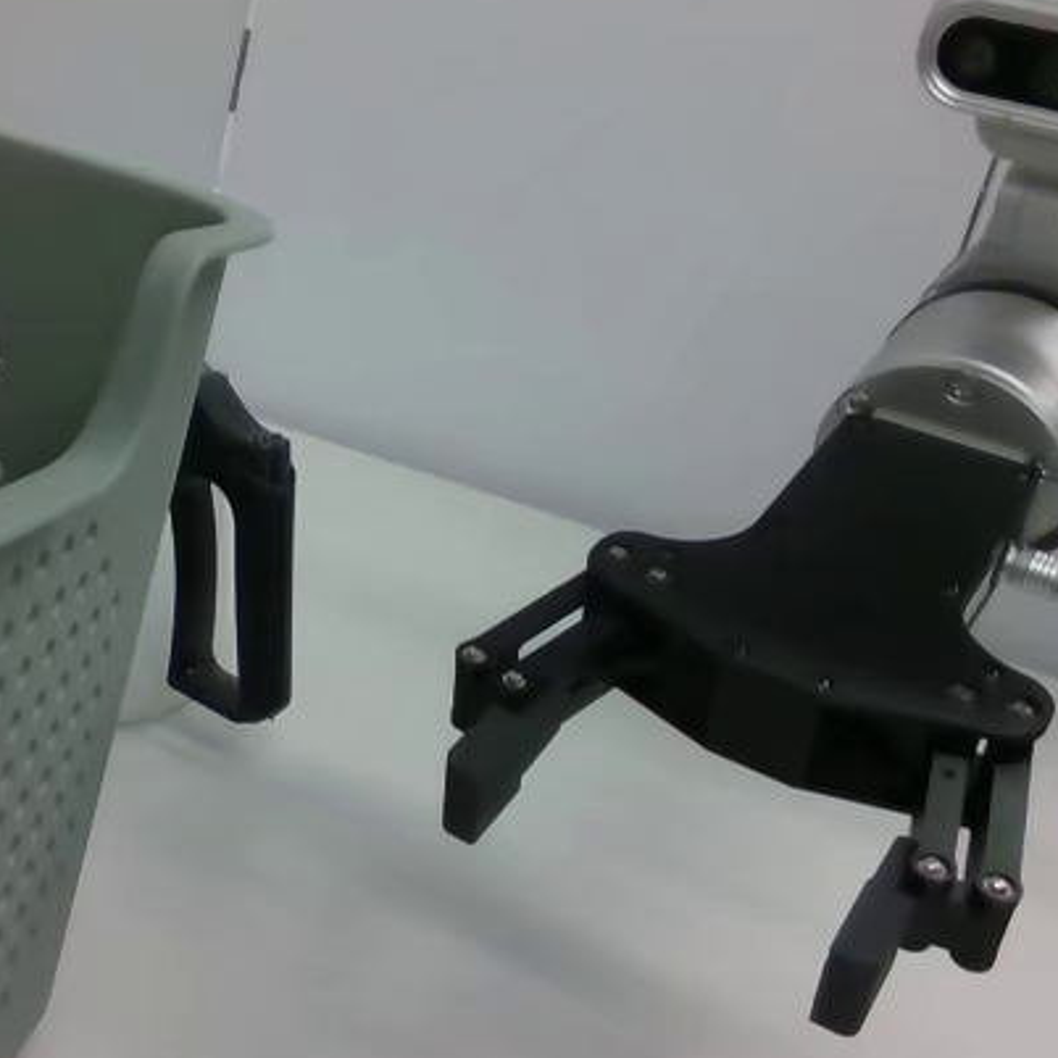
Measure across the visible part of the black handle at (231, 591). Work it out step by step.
Real span: about 10.6 cm
Edge pixels: (229, 719), (235, 393)
Span in pixels = sqrt((235 - 229)^2 + (719 - 393)^2) = 326 px
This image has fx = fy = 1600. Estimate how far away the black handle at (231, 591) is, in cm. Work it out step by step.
Distance from the camera = focal length * real span / span in pixels = 1600 * 10.6 / 326 = 52.0 cm
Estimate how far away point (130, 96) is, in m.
0.864
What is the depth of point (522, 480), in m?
0.906
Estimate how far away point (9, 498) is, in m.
0.245
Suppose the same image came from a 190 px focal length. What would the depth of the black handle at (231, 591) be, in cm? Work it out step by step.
Distance from the camera = focal length * real span / span in pixels = 190 * 10.6 / 326 = 6.2 cm
